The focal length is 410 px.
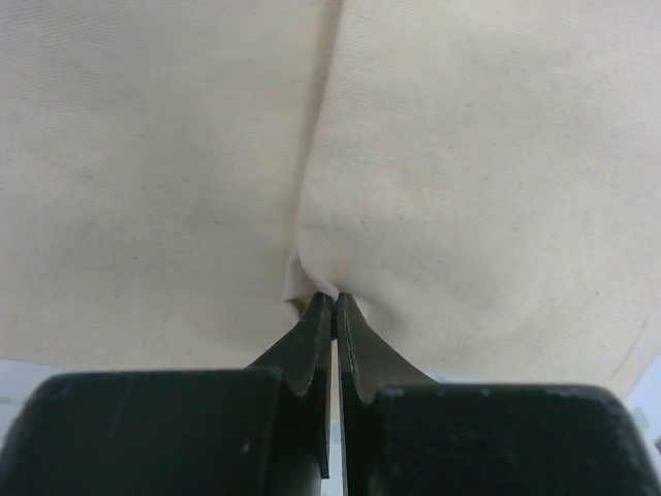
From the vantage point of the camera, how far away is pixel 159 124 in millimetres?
126

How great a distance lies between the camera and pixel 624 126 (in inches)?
5.71

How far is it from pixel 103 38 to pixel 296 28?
0.056 meters

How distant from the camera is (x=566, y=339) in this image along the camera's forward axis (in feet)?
0.589

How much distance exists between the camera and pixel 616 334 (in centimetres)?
18.4

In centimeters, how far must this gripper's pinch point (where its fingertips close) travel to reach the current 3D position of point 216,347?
5.1

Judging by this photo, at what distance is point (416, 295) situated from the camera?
15.8 centimetres

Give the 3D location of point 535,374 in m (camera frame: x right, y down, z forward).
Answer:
(0.090, 0.055, 0.185)

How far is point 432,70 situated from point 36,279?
150mm

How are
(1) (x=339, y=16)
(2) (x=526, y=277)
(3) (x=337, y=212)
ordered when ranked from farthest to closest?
(2) (x=526, y=277)
(3) (x=337, y=212)
(1) (x=339, y=16)

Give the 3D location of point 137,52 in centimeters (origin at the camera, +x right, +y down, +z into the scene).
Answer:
(-5.9, -5.9, 11.8)

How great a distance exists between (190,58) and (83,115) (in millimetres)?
37

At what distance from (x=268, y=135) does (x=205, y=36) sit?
33mm

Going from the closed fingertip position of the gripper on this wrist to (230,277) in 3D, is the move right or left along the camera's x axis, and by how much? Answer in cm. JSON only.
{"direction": "left", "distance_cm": 3.8}

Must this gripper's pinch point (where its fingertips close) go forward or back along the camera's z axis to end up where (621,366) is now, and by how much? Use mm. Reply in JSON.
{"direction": "forward", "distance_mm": 45}

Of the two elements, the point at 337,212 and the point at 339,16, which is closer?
the point at 339,16

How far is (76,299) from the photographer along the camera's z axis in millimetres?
143

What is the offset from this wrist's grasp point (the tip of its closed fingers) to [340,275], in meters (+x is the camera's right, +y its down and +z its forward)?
(0.002, -0.010, 0.001)

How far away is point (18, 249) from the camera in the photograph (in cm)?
13.4

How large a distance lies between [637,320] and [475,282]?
89 mm

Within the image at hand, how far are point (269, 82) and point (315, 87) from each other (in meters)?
0.014

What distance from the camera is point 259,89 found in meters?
0.126

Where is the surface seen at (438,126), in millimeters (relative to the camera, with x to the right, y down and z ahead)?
(33, -43, 136)

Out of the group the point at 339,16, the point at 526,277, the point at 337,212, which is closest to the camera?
the point at 339,16

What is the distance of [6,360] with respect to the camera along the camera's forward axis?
0.533ft

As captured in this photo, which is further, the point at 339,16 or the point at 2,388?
the point at 2,388
